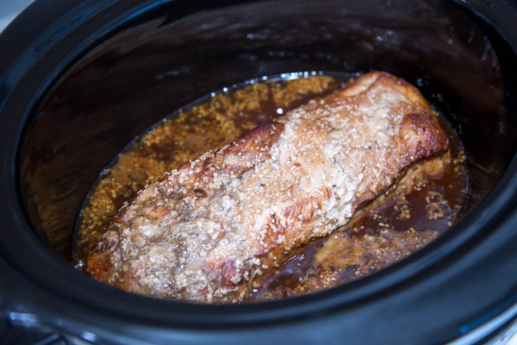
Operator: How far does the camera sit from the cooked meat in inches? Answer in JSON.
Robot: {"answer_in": 17.2}
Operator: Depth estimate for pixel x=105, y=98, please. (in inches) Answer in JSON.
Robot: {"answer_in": 19.2}
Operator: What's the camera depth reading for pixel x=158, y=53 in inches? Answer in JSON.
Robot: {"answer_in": 19.7}
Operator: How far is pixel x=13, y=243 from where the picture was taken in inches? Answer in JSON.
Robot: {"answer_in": 14.2}
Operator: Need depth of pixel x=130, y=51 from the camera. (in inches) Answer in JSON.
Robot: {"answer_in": 18.9}
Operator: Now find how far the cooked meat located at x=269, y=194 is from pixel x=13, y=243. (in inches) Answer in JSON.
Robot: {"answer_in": 5.6}
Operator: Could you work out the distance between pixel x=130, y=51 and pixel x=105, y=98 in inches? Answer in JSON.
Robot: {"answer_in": 1.3}
